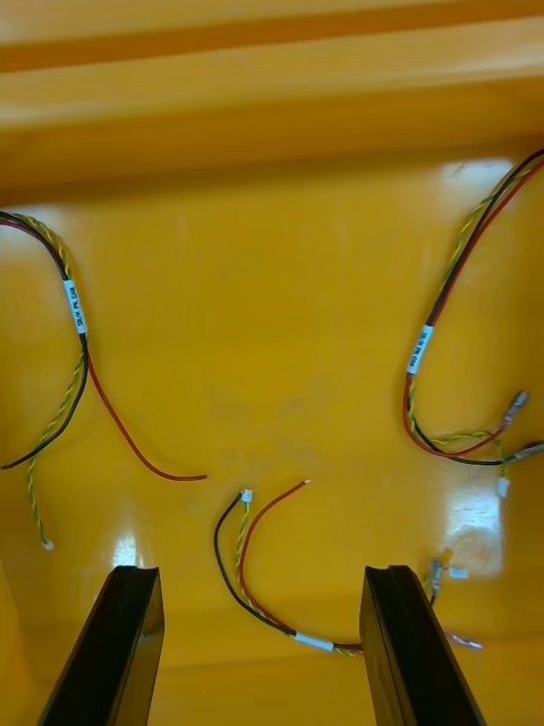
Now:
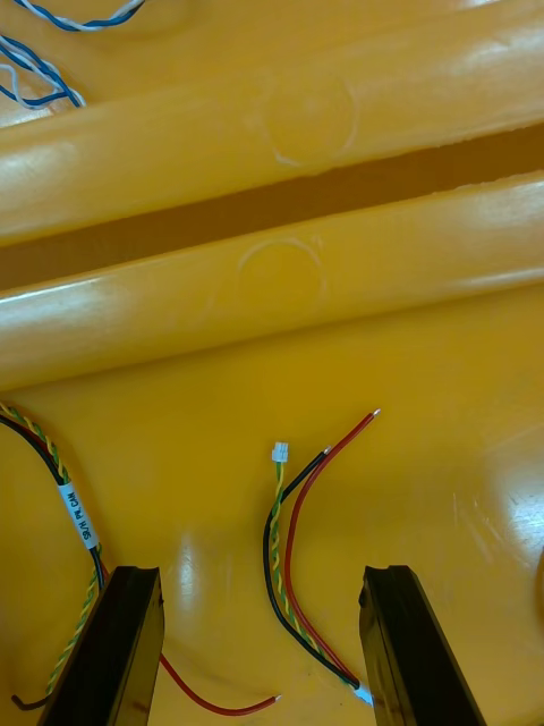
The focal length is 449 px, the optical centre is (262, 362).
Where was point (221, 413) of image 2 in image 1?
[185, 239]
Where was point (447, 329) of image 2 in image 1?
[340, 193]
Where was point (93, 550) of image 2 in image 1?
[82, 336]
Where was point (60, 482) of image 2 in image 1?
[65, 278]
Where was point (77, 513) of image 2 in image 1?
[75, 303]
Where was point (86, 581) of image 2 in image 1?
[73, 367]
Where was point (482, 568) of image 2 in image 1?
[357, 374]
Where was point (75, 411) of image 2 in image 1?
[82, 228]
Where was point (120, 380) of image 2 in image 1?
[117, 208]
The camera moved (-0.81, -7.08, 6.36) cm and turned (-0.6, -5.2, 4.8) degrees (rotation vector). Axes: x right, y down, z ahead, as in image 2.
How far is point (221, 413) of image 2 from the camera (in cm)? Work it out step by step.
Match in image 1: (185, 239)
Lens distortion: small
Without the rotation = (185, 239) rotated by (0.6, 5.2, -4.8) degrees = (216, 241)
Disparity in y = 241 − 413 = -172 px
Pixels from centre = 241 − 362 = -121 px
Depth = (focal length × move down − pixels from centre × move ahead) ÷ disparity = (449 × (-7.08) − (-121) × 6.36) ÷ (-172) = (-3178.92 − (-769.56)) ÷ (-172) = -2409.36 ÷ (-172) = 14.0 cm
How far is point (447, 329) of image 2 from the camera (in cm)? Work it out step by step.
Match in image 1: (340, 193)
Lens distortion: small
Without the rotation = (340, 193) rotated by (0.6, 5.2, -4.8) degrees = (368, 177)
Disparity in y = 177 − 329 = -152 px
Pixels from centre = 177 − 362 = -185 px
Depth = (focal length × move down − pixels from centre × move ahead) ÷ disparity = (449 × (-7.08) − (-185) × 6.36) ÷ (-152) = (-3178.92 − (-1176.6)) ÷ (-152) = -2002.32 ÷ (-152) = 13.2 cm
